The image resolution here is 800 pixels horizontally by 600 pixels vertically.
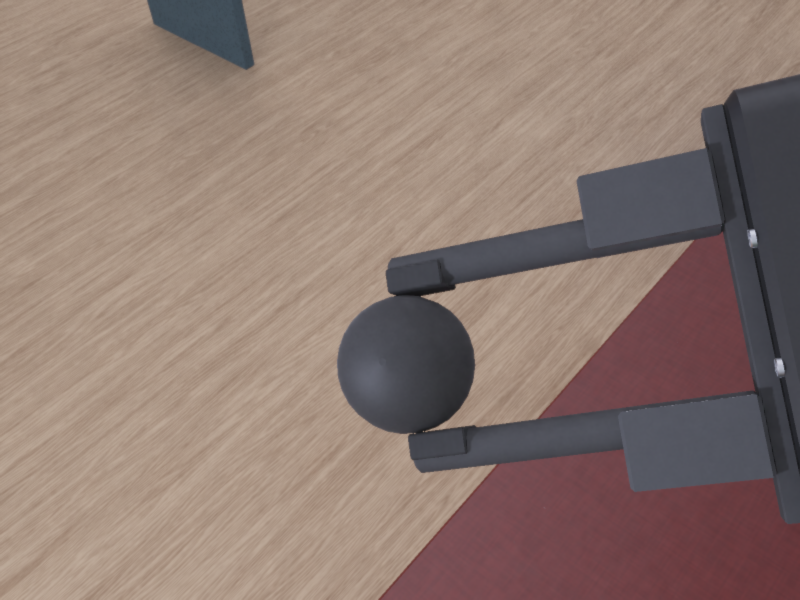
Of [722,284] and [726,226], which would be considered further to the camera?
[722,284]

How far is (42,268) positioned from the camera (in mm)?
1691

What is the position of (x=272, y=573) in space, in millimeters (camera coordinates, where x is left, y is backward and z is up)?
(194, -1221, -415)

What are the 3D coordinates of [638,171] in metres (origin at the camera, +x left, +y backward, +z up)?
(-0.066, -0.224, 0.036)

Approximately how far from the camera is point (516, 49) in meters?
2.201

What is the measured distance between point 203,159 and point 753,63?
143.7cm

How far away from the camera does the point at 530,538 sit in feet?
1.651

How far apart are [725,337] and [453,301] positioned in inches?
38.85

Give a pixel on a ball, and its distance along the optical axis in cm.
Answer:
[406,364], 22.8 cm

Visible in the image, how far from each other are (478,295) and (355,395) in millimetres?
1365

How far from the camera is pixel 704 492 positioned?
52.0cm

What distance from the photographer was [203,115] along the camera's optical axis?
2.046m

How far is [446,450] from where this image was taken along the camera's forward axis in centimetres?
23.4

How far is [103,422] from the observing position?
1.420m

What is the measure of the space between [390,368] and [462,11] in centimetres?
230.1

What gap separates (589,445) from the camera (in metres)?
0.223

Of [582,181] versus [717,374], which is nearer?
[582,181]

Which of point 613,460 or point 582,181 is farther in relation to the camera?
point 613,460
